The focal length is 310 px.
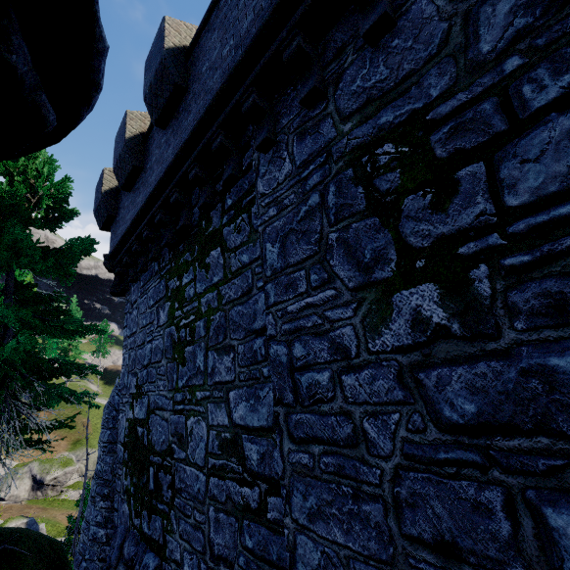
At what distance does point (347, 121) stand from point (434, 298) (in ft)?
7.38

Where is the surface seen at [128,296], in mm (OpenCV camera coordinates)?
(-5077, 356, 10270)

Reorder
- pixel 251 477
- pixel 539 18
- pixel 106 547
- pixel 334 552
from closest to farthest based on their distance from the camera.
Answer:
1. pixel 539 18
2. pixel 334 552
3. pixel 251 477
4. pixel 106 547

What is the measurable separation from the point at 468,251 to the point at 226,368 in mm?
3859

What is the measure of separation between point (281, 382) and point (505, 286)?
2.67 metres

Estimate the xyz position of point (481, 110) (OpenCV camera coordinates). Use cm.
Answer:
(155, -138, 242)

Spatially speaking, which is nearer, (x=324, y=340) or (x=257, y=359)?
(x=324, y=340)

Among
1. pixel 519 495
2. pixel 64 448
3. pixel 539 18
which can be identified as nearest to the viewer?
pixel 519 495

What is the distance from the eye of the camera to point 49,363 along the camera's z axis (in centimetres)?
1013

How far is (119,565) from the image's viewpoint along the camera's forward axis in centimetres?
725

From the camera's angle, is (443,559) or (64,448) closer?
(443,559)

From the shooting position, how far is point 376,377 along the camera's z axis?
9.60ft

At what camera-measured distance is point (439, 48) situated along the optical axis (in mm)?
2740

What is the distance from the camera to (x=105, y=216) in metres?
10.8

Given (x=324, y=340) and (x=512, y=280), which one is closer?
(x=512, y=280)

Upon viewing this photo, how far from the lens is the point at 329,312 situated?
3.45 metres

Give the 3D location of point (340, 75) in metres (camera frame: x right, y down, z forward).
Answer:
(0.67, -2.51, 3.68)

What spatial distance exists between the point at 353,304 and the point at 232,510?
11.6ft

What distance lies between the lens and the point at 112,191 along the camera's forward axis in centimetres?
1088

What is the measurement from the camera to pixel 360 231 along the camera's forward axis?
3225 millimetres

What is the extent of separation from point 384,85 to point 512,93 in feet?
4.24

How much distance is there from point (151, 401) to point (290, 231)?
19.2ft

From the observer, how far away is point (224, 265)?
5429 millimetres
